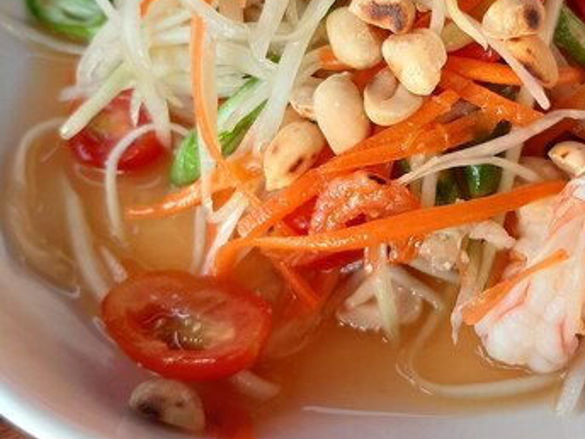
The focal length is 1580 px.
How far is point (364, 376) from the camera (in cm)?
33.1
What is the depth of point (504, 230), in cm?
33.1
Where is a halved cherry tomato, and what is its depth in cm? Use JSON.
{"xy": [186, 324], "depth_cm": 33.1}
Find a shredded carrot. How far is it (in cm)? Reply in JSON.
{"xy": [395, 223], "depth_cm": 32.5}
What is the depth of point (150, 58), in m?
0.37
